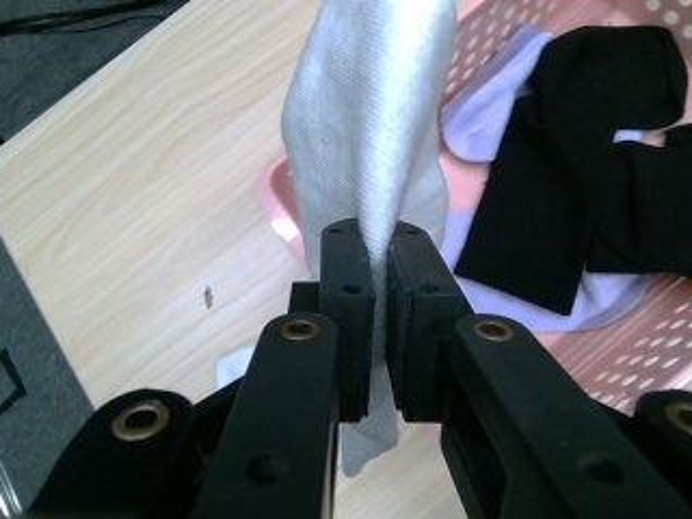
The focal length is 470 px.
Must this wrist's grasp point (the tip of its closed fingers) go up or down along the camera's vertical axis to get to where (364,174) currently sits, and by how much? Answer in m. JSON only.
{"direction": "up", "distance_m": 0.026}

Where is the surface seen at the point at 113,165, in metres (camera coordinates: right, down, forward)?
(-0.183, -0.074, 0.366)

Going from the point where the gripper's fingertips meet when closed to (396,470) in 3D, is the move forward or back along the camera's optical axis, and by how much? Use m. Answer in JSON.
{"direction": "forward", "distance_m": 0.179}

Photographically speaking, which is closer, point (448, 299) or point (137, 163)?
point (448, 299)

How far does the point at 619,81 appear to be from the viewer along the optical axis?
0.308 meters

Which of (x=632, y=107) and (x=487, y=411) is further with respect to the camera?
(x=632, y=107)

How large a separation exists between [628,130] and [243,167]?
0.264 m

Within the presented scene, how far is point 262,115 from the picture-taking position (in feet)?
1.171

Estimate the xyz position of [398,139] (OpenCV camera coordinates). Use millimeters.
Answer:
(11, -25, 99)

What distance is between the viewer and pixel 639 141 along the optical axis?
294 millimetres

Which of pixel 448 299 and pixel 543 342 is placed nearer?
pixel 448 299

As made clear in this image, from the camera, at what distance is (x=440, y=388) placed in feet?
0.287

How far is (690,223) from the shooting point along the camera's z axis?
270 mm

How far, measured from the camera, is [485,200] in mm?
311

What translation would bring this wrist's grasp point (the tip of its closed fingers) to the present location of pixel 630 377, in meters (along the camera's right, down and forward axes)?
(0.138, 0.053, 0.128)

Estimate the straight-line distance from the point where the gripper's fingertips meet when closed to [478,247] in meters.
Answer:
0.208

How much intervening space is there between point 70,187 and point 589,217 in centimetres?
37.6

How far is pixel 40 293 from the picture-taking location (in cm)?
35.1

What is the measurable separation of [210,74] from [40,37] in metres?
1.167

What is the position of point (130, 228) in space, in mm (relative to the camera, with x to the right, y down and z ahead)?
(-163, -24, 352)

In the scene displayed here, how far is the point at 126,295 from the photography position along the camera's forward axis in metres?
0.341

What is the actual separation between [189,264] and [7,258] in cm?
99.4

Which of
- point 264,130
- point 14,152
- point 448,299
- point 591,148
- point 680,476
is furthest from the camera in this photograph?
point 14,152

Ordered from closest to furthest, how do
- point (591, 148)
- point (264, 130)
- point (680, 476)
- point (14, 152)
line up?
point (680, 476) < point (591, 148) < point (264, 130) < point (14, 152)

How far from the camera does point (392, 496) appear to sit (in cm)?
29.0

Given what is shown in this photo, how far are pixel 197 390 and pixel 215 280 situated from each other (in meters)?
0.077

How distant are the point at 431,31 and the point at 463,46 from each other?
234mm
